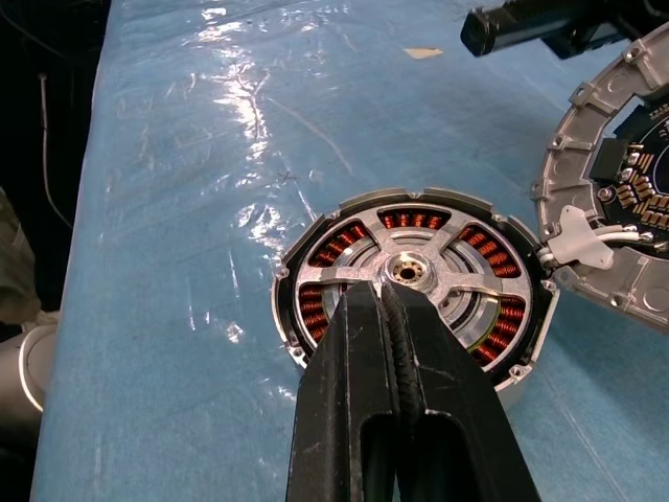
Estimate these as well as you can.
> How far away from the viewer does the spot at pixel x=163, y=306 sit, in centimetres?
~19.7 centimetres
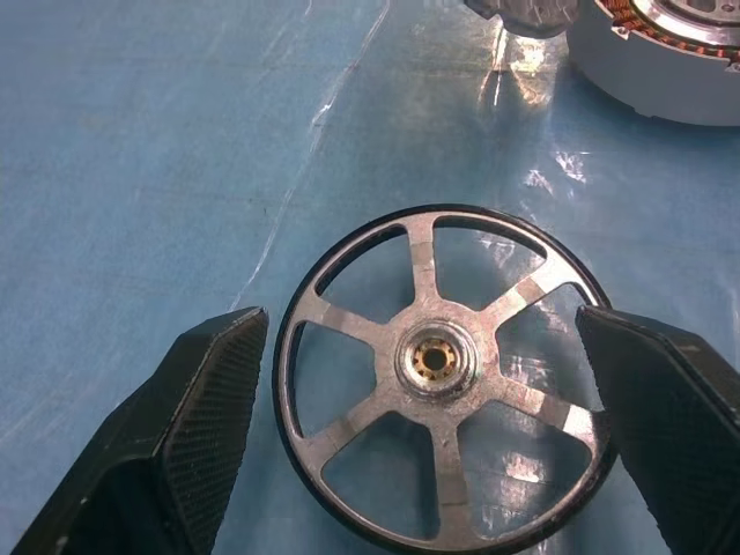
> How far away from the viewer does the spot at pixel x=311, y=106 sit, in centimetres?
~18.9 centimetres
